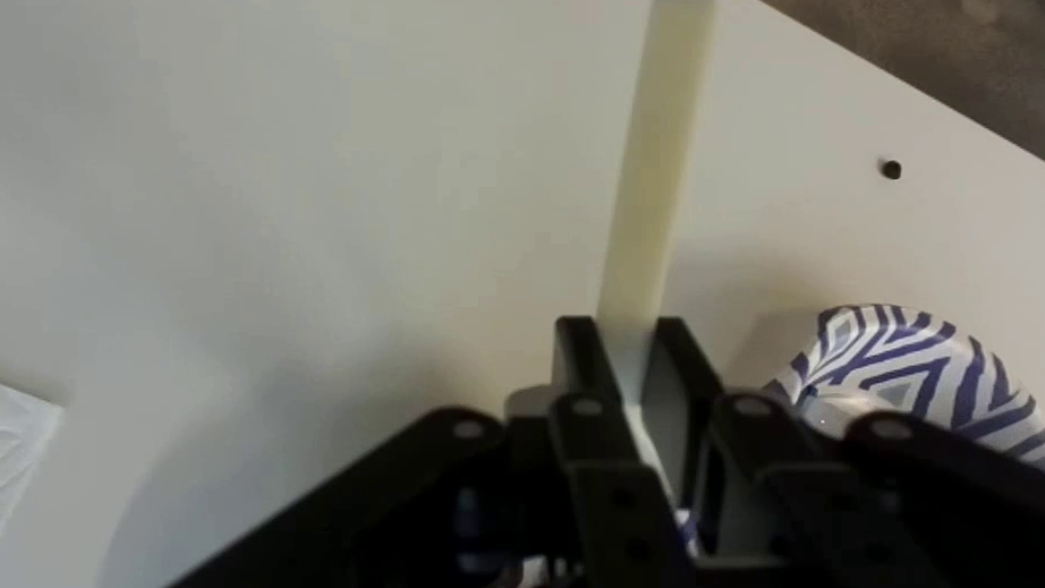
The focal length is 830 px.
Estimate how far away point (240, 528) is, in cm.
22.4
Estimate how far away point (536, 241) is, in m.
0.291
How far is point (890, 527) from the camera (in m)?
0.094
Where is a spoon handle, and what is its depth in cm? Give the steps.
Location: (659, 151)
Edges: (618, 185), (681, 196)
Size in the image = √((681 − 618)² + (196 − 185)²) = 64 px
True size ≈ 1.2 cm
Depth = focal length × true size / size in the image = 830 × 1.2 / 64 = 15.6 cm
